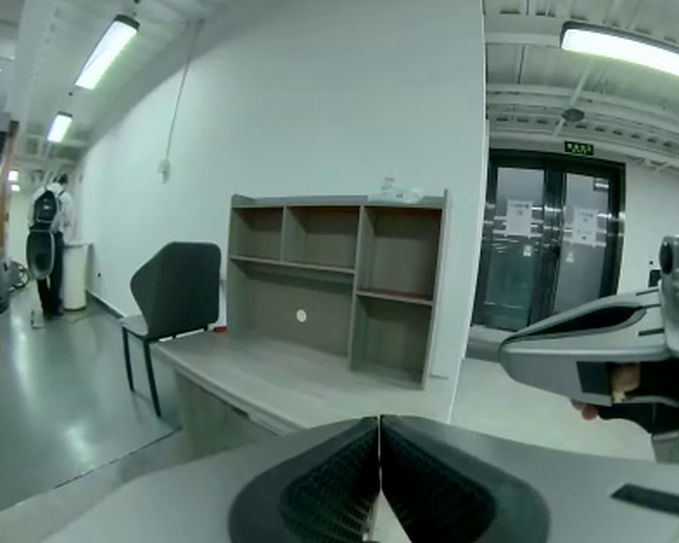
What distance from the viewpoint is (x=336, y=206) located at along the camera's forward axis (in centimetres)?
87.0

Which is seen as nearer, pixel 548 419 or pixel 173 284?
pixel 173 284

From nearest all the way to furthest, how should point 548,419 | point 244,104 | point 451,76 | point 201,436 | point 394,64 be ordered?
point 451,76, point 394,64, point 201,436, point 244,104, point 548,419

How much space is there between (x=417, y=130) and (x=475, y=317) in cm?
305.4

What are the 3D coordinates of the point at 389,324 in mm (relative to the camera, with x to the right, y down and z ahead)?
(174, 185, 887)

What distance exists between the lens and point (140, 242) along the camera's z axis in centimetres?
187.1

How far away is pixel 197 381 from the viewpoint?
794 millimetres

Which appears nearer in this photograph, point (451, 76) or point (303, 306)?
point (451, 76)

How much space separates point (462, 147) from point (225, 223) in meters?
1.14

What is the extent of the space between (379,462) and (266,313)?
113.4 centimetres

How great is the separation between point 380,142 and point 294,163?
38.7 centimetres

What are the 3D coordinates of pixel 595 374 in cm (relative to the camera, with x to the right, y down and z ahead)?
(12.1, 4.8, 8.4)

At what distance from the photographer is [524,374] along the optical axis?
4.95 inches

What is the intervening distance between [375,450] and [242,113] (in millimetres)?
1558

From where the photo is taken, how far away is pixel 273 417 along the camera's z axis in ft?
1.89

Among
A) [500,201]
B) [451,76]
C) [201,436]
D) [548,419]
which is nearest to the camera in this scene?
[451,76]

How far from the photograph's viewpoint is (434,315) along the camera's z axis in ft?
2.28

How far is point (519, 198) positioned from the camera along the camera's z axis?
286.8 centimetres

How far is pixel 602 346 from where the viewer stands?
8.3 centimetres

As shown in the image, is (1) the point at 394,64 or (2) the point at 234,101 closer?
(1) the point at 394,64

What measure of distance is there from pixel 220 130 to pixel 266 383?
1353 mm

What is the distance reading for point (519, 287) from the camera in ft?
9.55

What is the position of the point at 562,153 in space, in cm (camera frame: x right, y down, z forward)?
(265.1, -151.3, 238.2)
